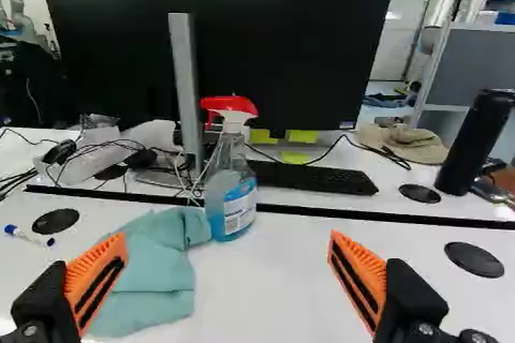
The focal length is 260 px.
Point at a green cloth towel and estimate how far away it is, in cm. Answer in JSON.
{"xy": [151, 295], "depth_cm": 37.2}
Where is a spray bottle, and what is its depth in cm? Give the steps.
Position in the image: (230, 183)
Endpoints: (228, 97), (234, 238)
Size in the image = √((234 - 228)² + (238 - 97)²) = 141 px
Physical size ≈ 26.1 cm
Distance = focal length × physical size / size in the image = 260 × 26.1 / 141 = 48.1 cm
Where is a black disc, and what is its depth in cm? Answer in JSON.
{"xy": [466, 255], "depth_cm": 46.6}
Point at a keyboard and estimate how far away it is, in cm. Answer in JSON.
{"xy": [273, 175], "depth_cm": 68.6}
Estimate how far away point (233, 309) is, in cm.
37.7
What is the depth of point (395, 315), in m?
0.11
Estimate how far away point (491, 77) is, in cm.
154.7
